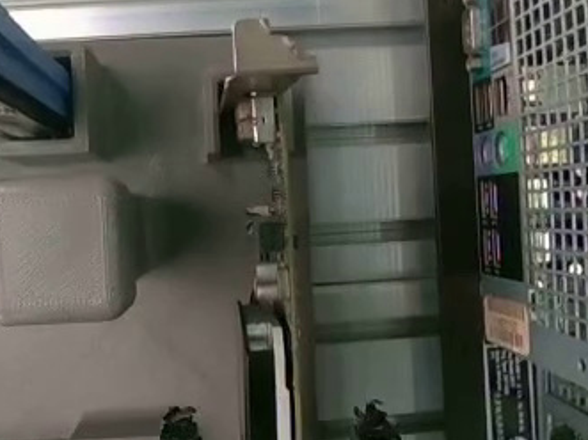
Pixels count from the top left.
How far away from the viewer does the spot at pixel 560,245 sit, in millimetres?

Depth: 215 millimetres.

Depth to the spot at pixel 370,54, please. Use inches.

Roughly 11 inches.

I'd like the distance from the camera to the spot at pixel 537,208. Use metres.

That's 0.22 metres.

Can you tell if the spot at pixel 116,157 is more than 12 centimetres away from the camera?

yes

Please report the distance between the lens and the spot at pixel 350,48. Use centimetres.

29 centimetres.

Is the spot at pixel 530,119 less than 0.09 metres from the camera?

no

